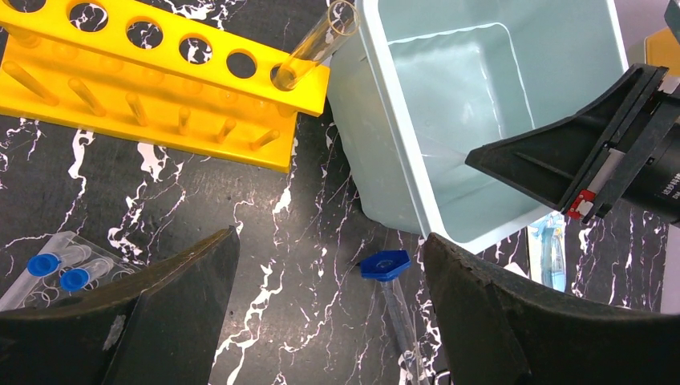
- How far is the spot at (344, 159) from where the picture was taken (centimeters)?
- Roughly 37.8 cm.
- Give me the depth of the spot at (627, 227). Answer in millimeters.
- That's 583 mm.
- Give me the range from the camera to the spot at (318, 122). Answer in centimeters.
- It's roughly 36.8 cm from the lens.
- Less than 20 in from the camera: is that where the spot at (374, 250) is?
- Yes.
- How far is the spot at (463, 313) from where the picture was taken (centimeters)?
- That's 10.3 cm.
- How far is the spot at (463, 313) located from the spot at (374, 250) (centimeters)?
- roughly 28.7 cm
